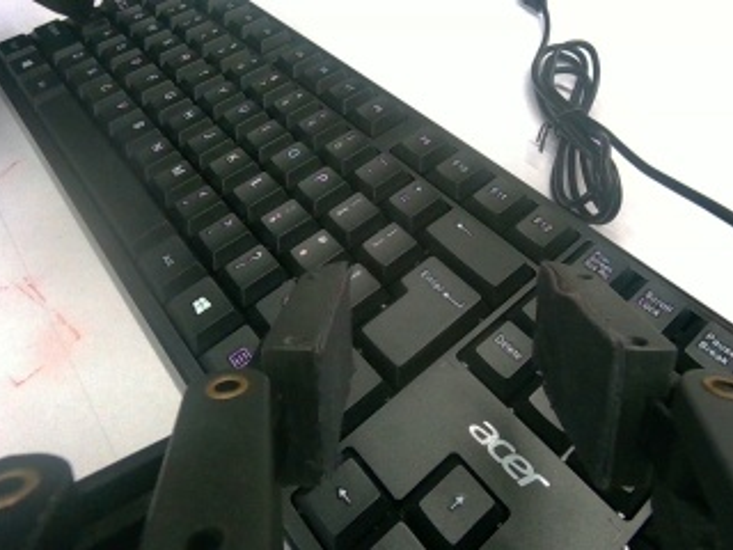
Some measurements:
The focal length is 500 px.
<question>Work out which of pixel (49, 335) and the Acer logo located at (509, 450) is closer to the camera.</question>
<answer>Acer logo located at (509, 450)</answer>
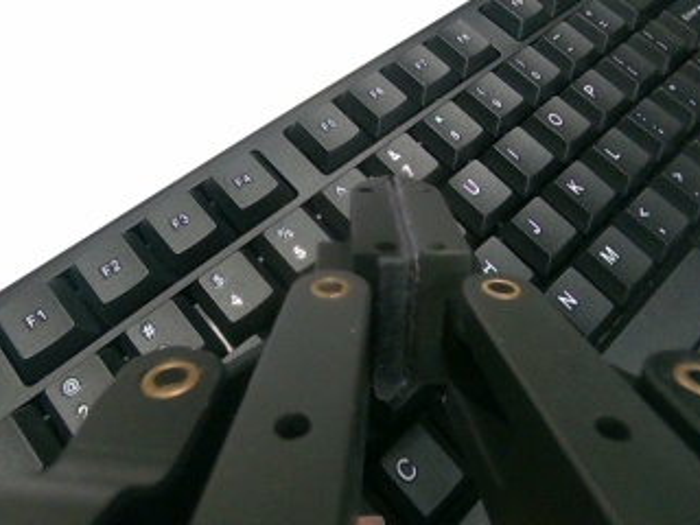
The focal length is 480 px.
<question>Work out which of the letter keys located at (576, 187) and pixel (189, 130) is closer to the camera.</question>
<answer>letter keys located at (576, 187)</answer>
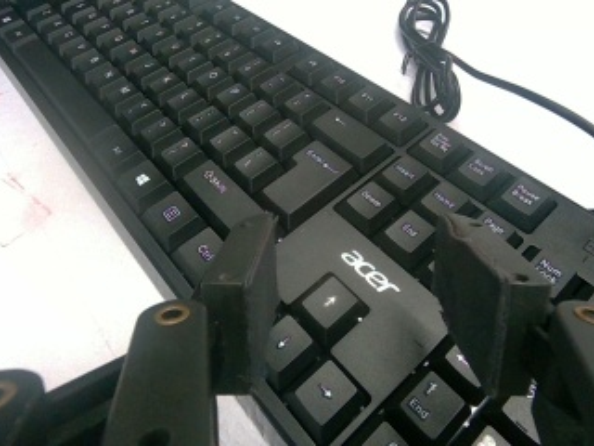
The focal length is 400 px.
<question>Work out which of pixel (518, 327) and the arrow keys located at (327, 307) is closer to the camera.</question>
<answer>pixel (518, 327)</answer>
